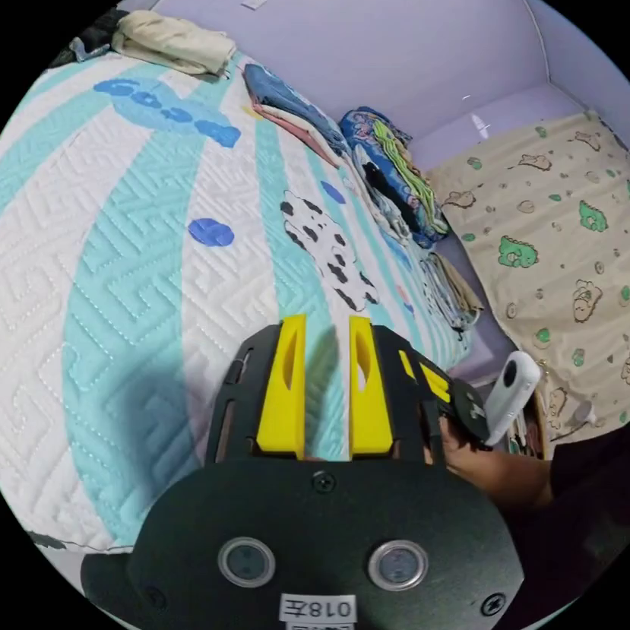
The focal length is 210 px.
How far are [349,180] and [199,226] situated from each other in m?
0.739

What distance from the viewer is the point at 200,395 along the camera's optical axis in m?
0.124

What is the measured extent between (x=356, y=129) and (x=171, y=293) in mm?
1872

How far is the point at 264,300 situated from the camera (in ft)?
0.668

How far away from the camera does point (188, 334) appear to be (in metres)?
0.135

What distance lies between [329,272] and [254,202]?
15.0 centimetres

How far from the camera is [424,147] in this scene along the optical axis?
159.8cm

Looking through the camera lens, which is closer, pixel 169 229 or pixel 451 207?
pixel 169 229

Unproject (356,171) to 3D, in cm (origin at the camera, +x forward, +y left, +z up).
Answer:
(79.1, -16.7, 62.0)

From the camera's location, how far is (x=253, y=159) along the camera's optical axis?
12.22 inches

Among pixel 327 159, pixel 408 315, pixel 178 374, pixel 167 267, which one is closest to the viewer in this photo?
pixel 178 374

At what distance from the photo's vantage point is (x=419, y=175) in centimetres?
124.1

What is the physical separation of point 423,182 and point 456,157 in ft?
2.026

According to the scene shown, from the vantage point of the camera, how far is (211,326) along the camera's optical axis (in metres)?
0.152

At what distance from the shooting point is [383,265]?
567 millimetres

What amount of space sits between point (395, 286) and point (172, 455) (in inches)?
23.20

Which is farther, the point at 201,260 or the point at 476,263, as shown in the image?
the point at 476,263

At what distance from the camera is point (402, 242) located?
0.930m

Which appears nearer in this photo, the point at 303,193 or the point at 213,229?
the point at 213,229

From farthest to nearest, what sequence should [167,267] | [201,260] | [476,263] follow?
[476,263] → [201,260] → [167,267]

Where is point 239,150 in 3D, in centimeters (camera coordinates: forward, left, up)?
(29.0, 13.4, 28.0)

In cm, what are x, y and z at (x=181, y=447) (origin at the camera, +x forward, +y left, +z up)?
(9.9, 8.2, -7.8)

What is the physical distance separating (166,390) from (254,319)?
9.6 cm
